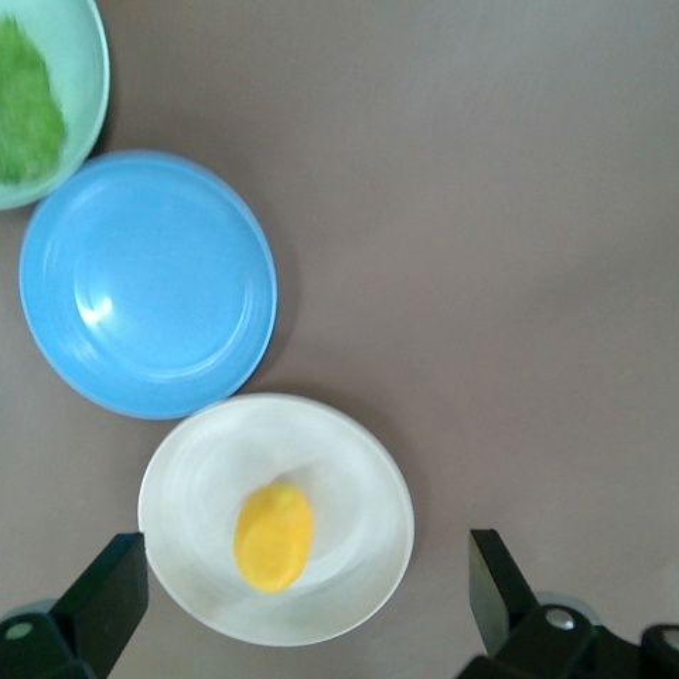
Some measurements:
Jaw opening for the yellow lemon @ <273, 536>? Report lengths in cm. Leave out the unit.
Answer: 5.8
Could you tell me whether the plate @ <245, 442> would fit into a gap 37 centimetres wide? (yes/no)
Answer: yes
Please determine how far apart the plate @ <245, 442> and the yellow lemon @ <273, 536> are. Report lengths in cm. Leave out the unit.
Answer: 8.0
